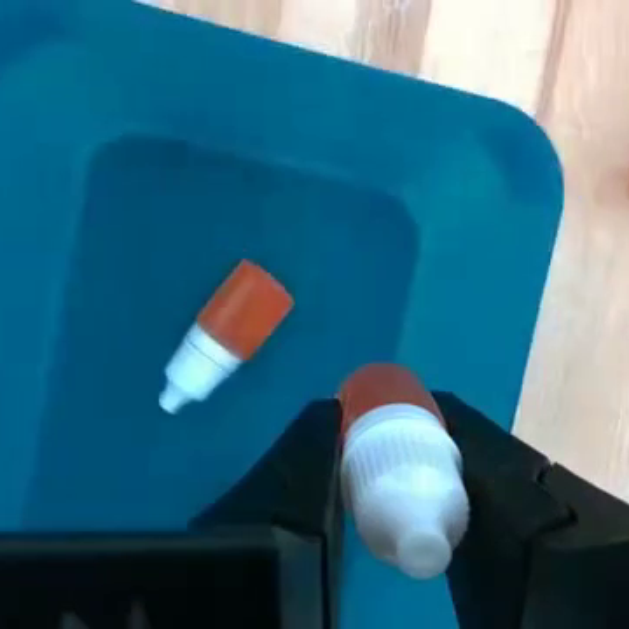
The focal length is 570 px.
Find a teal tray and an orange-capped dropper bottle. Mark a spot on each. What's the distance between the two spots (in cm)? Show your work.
Teal tray: at (158, 147), depth ≈ 17.4 cm
Orange-capped dropper bottle: at (247, 308), depth ≈ 17.1 cm
Offset in the image plane ≈ 5.7 cm
Depth offset = 17.4 − 17.1 = 0.3 cm
Distance = √(offset in the image plane² + depth offset²) = √(5.7² + 0.3²) = 5.7 cm
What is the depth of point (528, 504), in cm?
6.3
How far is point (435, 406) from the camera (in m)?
0.095
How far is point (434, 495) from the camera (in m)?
0.073
